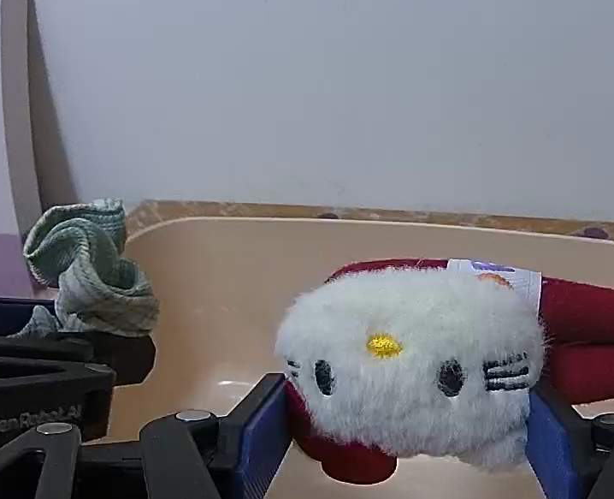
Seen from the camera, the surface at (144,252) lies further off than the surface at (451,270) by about 227 mm.
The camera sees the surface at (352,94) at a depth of 572 mm.
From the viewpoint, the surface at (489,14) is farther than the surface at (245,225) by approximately 131 mm.
